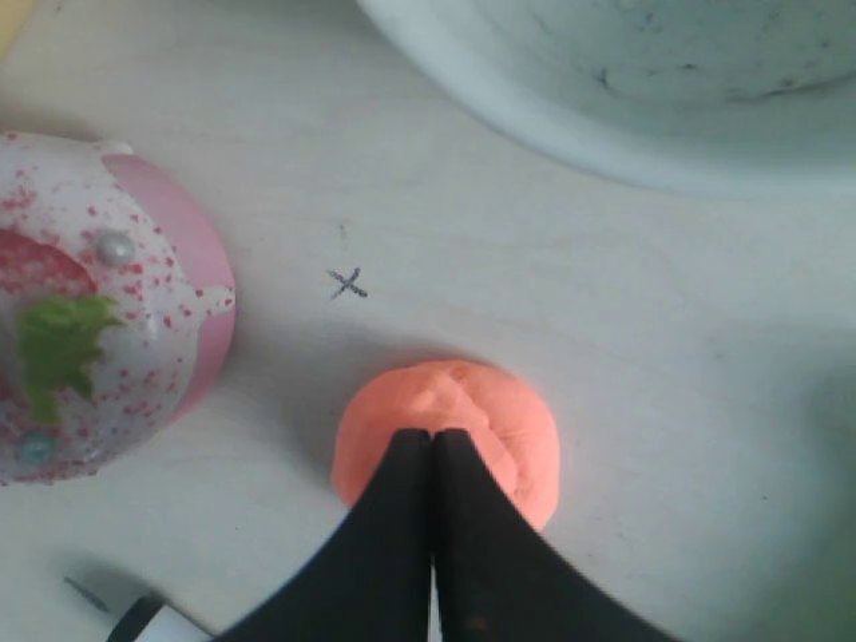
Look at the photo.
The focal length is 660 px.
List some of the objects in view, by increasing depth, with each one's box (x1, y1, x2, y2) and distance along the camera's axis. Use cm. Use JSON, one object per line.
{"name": "green object", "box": [17, 296, 124, 427], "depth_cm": 10.4}
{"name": "orange clay lump", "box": [333, 360, 559, 530], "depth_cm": 13.0}

